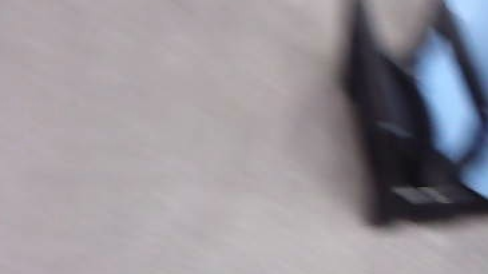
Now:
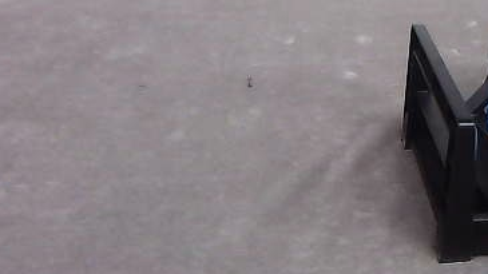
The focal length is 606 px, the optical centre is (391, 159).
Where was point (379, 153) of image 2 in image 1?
[312, 97]
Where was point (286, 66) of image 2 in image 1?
out of view
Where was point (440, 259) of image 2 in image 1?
[369, 227]
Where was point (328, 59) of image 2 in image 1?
out of view
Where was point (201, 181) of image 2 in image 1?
[133, 132]
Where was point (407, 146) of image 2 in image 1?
[341, 90]
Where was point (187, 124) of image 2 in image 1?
[112, 56]
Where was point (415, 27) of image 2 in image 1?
out of view
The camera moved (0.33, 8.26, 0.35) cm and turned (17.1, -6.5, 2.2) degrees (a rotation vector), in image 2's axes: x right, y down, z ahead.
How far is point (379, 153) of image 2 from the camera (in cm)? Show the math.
Match in image 1: (312, 97)
Lens distortion: small
With the camera's turn undone = (312, 97) rotated by (-17.1, 6.5, -2.2) degrees = (382, 281)
Parallax in y = 281 − 153 = 128 px
Pixels from centre = 281 − 159 = 122 px
Depth = (focal length × move down − pixels from centre × move ahead) / parallax = (606 × 8.26 − 122 × 0.35) / 128 = (5005.56 − 42.7) / 128 = 4962.86 / 128 = 38.8 cm
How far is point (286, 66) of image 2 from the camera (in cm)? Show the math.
Match in image 1: out of view, so can't triangulate
Depth ≈ 48.9 cm
